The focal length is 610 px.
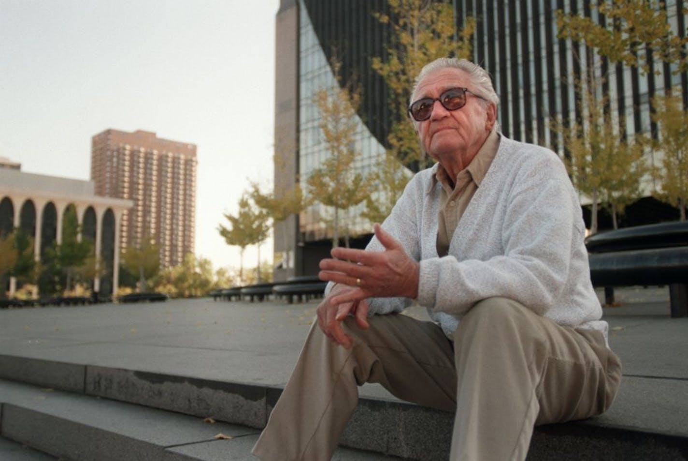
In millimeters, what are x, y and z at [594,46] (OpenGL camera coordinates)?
(3817, 2799, -9219)

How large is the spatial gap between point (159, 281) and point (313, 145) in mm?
26508

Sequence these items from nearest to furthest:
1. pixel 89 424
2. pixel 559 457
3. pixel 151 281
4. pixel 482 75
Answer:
pixel 559 457 → pixel 482 75 → pixel 89 424 → pixel 151 281

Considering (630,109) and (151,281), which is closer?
(630,109)

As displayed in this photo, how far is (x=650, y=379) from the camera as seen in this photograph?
3.02 meters

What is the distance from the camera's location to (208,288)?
60281 mm

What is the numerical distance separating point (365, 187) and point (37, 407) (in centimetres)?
2412

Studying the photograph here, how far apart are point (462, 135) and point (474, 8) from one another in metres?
44.0

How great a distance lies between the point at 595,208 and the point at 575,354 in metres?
23.8

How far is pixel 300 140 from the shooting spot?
52.3 meters

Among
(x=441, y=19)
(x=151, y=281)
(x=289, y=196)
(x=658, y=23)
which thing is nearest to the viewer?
(x=658, y=23)

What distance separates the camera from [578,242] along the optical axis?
2.08 m

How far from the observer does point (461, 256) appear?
225 centimetres

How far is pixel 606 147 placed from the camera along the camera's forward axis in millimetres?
24688

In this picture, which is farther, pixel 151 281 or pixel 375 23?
pixel 151 281

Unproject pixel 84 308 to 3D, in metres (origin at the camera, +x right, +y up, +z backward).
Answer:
(-9.36, -2.82, -21.84)

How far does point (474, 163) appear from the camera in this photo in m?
2.34

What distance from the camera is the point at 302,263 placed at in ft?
171

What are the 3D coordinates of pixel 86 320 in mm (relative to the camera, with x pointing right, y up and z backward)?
(-5301, -1852, -12492)

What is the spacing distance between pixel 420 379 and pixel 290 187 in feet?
160

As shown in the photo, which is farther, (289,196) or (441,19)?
(289,196)

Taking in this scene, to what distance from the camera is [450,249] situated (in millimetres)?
2312

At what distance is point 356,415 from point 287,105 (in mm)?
53024
